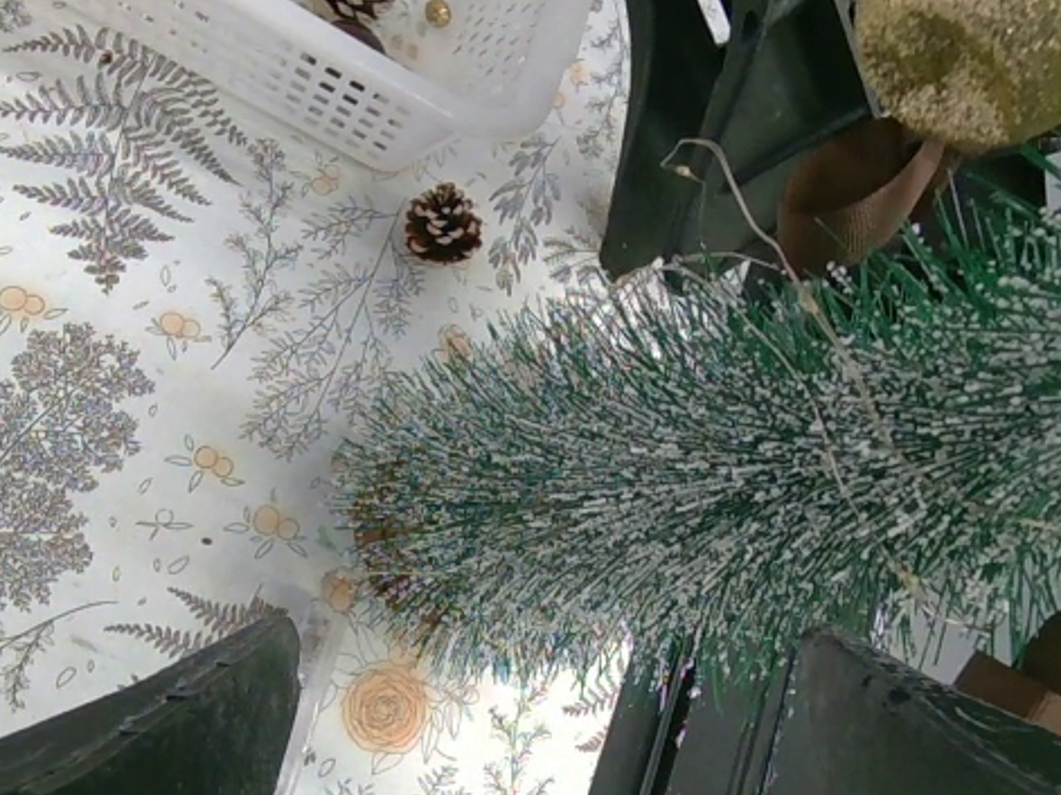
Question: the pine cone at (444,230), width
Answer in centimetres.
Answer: It measures about 3.6 cm.

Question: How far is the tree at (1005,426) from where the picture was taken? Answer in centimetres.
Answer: Somewhere near 13.7 cm.

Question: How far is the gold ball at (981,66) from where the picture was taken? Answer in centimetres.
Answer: The depth is 11.7 cm.

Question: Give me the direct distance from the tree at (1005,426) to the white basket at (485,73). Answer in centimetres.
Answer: Best guess: 35.5 cm.

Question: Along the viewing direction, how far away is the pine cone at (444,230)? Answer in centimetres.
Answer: I'd estimate 42.3 cm.

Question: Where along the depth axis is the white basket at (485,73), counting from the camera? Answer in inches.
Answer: Roughly 16.2 in from the viewpoint.

